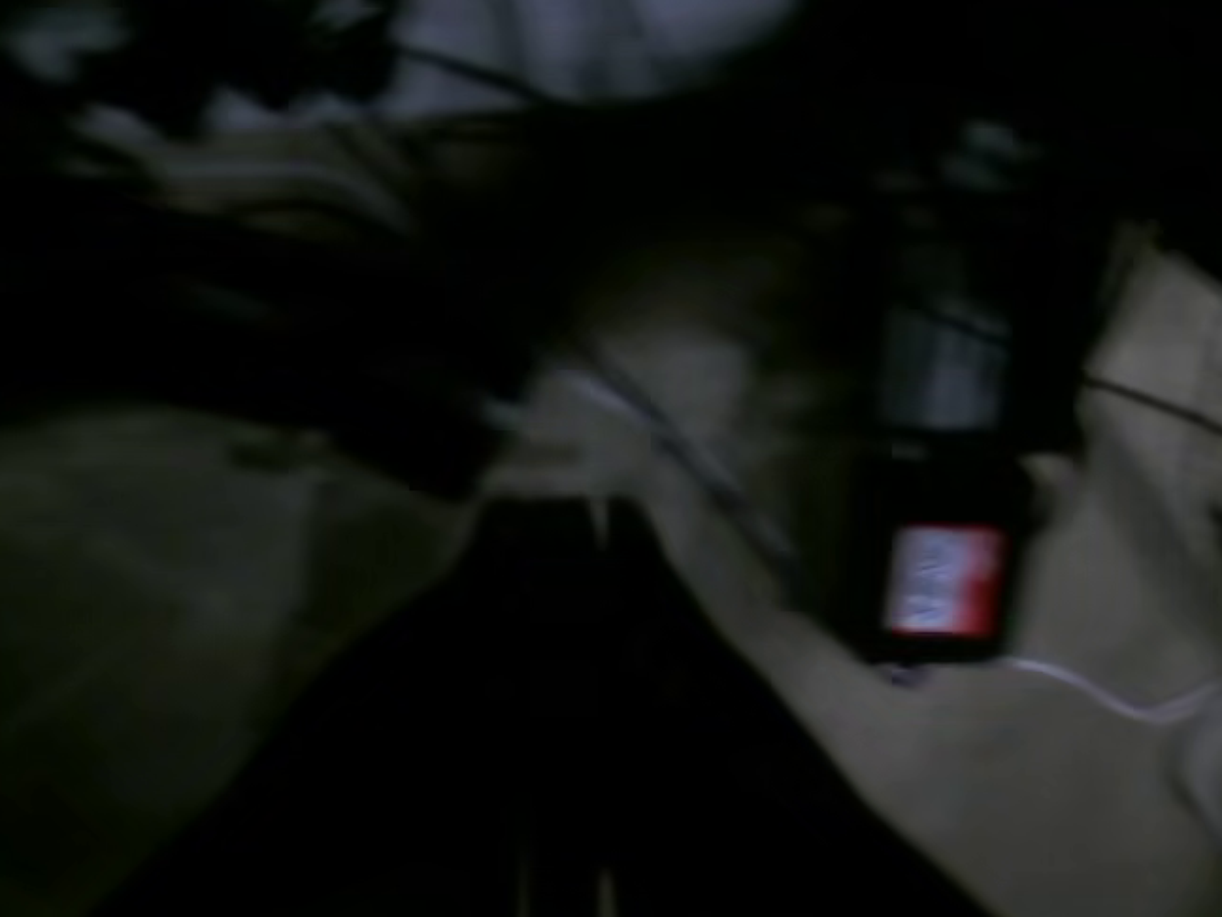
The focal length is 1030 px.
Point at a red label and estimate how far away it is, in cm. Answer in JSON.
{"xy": [941, 580], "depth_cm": 60.5}
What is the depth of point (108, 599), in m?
0.711
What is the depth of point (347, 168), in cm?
57.0
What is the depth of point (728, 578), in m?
0.720
